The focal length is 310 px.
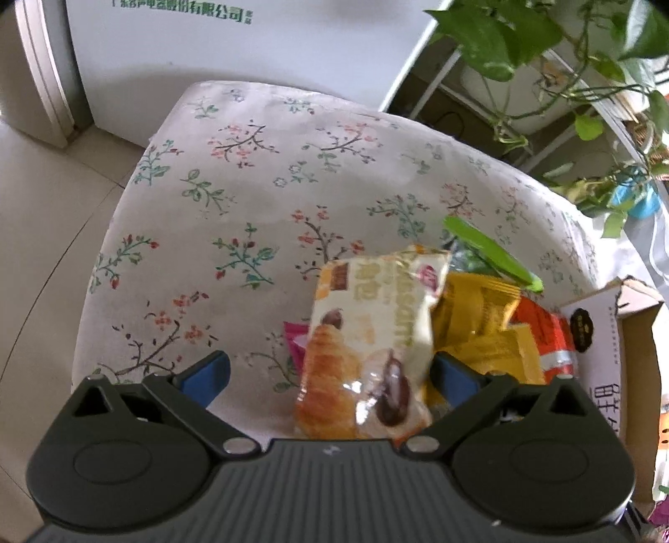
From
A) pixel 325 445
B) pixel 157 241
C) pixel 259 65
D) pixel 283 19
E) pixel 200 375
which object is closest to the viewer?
pixel 325 445

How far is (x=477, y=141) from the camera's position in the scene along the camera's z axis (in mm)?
637

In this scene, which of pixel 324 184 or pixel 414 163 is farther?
pixel 414 163

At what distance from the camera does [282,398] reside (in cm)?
15.9

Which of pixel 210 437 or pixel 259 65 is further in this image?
pixel 259 65

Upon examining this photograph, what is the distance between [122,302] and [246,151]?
0.458 ft

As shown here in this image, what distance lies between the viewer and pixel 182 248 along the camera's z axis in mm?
173

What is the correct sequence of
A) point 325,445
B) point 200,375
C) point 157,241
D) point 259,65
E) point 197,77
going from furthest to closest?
point 197,77, point 259,65, point 157,241, point 200,375, point 325,445

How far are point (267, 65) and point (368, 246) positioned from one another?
219 mm

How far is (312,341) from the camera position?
0.450 feet

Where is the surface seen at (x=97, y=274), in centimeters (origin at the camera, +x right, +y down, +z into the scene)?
(-14.2, -0.3, 15.1)

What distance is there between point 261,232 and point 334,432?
0.424 feet

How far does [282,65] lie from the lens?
9.97 inches

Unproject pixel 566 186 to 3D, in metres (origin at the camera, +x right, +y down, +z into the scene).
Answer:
(0.295, -0.118, 0.295)

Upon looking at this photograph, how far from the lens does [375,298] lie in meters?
0.14

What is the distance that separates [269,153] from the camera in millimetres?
221

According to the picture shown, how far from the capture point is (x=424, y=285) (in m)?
0.14

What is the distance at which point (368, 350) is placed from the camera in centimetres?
12.4

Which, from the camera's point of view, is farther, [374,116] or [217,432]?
[374,116]

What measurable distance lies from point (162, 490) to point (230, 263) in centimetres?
14.8

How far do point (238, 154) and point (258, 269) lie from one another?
0.315ft

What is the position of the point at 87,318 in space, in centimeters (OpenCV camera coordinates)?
(-14.2, 2.3, 14.0)

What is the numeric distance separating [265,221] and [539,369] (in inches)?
7.35
